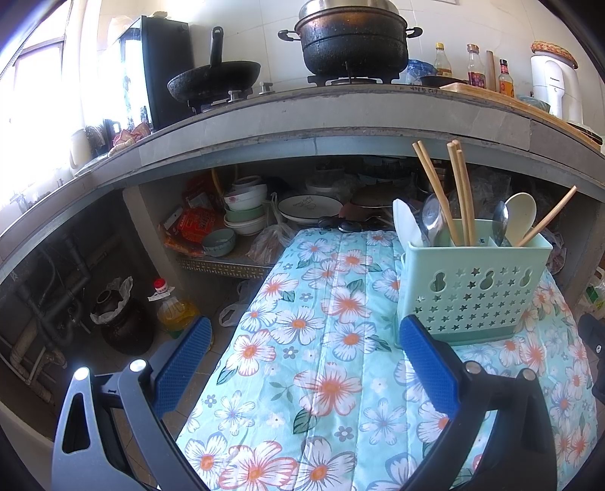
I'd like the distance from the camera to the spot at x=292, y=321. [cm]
29.3 centimeters
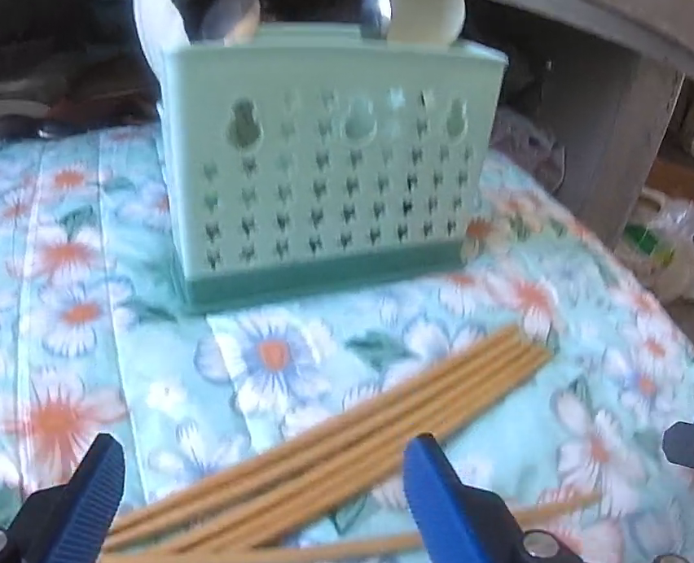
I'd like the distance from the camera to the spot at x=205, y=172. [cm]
21.4 centimeters
